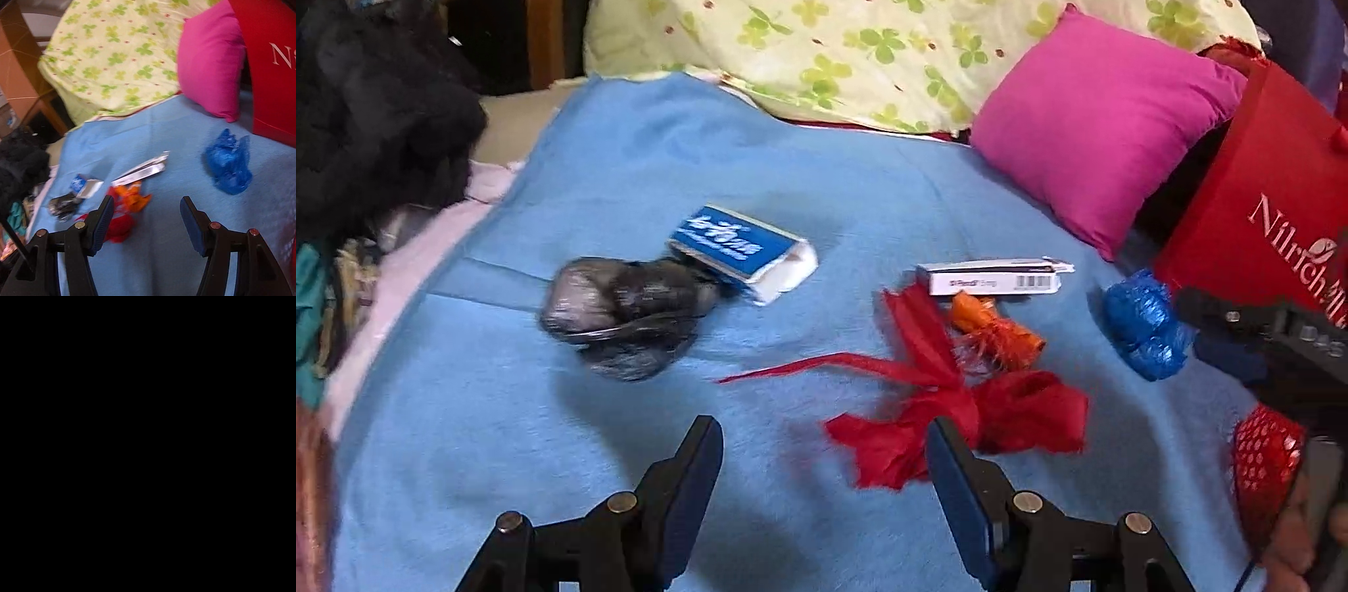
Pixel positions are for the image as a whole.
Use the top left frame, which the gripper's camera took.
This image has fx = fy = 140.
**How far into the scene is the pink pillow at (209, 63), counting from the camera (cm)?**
26.9

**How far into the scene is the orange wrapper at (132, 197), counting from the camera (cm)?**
22.4

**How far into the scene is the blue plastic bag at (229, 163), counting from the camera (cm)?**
17.1

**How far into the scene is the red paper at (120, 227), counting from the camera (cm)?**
18.8

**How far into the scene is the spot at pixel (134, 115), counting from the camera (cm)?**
64.9

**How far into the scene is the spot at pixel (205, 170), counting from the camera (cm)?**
23.1

